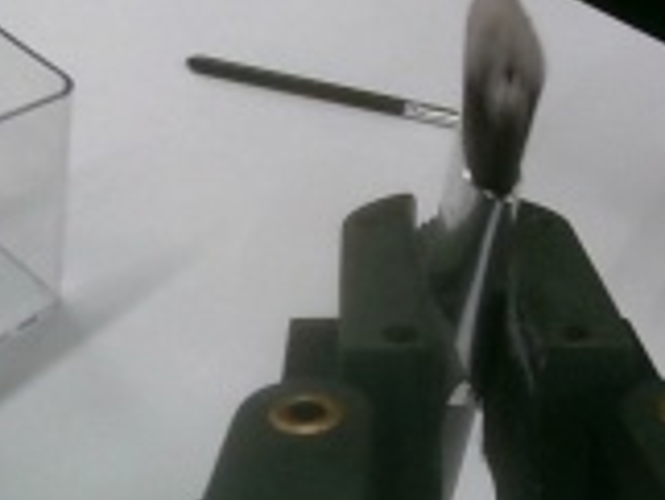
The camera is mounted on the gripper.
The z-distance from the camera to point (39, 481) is 25.1 cm.
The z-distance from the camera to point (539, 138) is 43.0 cm.
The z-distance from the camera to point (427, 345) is 7.5 cm.
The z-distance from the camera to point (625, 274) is 37.0 cm.
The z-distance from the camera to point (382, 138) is 40.3 cm.
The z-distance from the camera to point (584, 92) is 47.2 cm.
